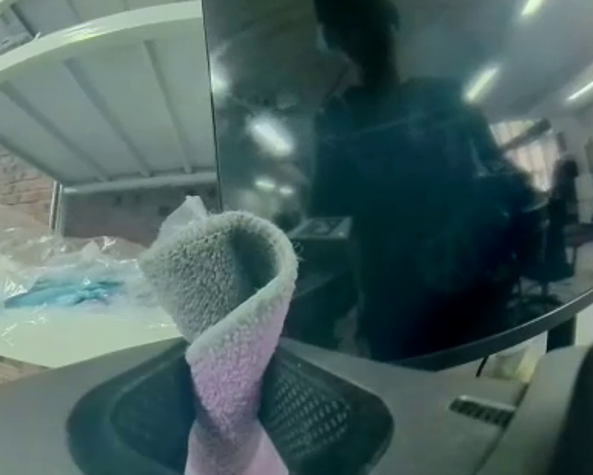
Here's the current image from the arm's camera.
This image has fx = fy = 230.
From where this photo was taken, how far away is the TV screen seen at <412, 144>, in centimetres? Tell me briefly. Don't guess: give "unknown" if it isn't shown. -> Approximately 16.0 cm.
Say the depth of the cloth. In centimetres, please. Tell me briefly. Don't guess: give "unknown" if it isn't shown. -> 8.4 cm or so.
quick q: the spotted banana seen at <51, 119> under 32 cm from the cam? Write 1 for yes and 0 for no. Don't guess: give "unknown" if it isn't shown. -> unknown
